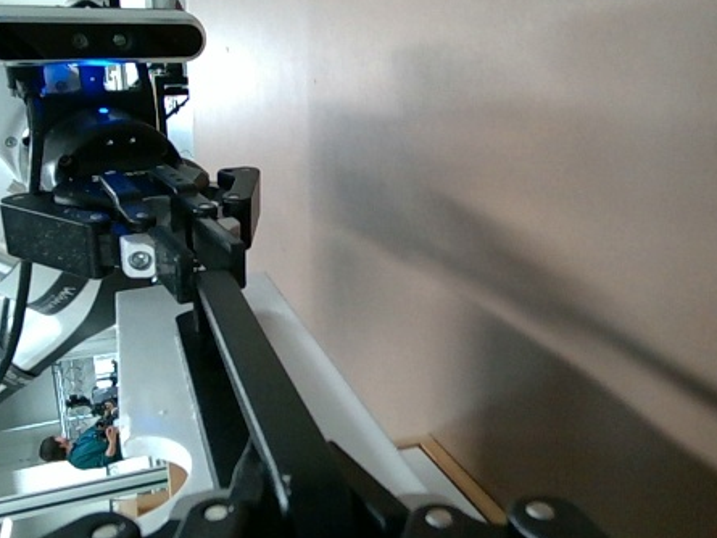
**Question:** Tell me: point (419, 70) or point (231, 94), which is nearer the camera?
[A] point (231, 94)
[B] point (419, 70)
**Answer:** [B] point (419, 70)

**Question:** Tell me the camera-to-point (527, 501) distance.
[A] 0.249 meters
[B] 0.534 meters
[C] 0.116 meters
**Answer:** [C] 0.116 meters

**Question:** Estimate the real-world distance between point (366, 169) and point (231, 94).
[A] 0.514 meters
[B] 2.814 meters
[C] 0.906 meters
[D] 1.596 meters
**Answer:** [A] 0.514 meters

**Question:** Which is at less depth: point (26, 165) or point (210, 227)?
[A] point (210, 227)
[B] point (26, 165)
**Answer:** [A] point (210, 227)

